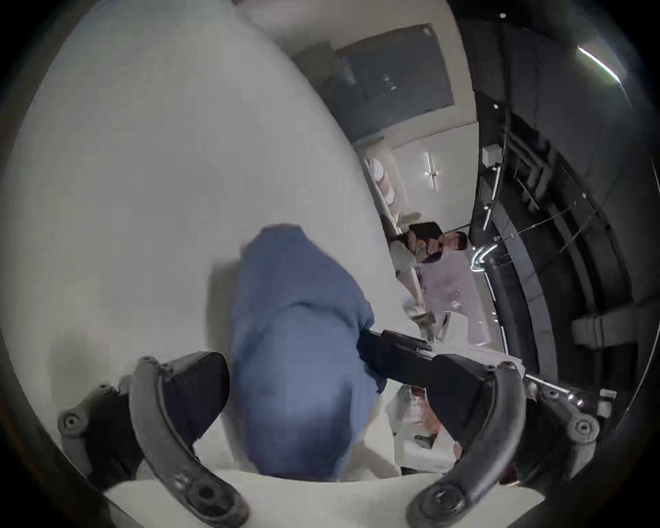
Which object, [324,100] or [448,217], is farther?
[448,217]

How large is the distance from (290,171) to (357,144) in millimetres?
3145

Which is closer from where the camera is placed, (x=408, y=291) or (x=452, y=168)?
(x=408, y=291)

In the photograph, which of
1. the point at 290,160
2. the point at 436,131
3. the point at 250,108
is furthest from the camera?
the point at 436,131

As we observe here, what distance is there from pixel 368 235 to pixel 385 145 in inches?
110.33

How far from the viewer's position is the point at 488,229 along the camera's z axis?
409.2 centimetres

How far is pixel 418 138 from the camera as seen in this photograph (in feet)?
8.677

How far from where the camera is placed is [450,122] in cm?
230.3

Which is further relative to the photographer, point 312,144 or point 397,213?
point 397,213

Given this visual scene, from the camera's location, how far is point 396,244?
183.4 cm

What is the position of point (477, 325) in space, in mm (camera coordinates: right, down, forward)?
(4968, 2073, 5213)

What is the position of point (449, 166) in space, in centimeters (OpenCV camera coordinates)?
(238.4, -195.3, 315.9)

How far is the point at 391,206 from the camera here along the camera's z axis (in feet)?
10.841

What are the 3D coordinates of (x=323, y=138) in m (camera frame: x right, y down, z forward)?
(-0.020, -0.382, 0.516)

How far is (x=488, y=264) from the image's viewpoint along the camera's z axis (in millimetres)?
3362

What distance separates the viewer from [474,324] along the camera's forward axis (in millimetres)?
5296

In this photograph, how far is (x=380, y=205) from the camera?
2.171 metres

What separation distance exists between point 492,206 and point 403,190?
2000 millimetres

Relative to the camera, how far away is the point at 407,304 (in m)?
2.999

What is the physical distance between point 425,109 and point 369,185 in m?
1.672

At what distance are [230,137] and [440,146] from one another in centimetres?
387.9

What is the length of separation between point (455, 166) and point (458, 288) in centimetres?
452.3

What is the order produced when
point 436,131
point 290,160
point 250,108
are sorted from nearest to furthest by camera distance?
point 250,108 < point 290,160 < point 436,131
